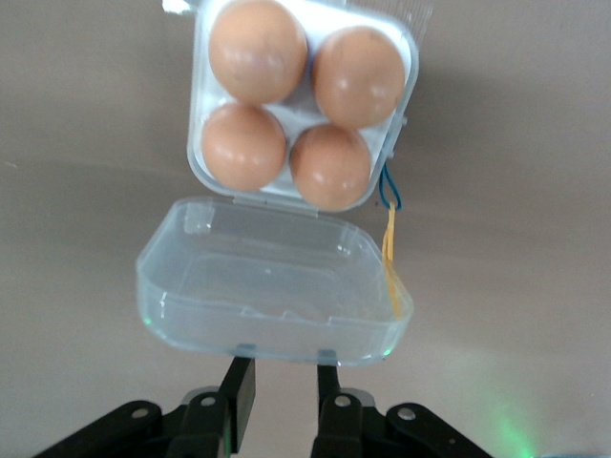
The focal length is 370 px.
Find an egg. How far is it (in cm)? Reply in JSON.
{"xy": [258, 45], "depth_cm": 14.4}
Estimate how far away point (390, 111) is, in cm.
16.9
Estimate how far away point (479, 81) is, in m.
0.207
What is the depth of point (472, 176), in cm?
24.4
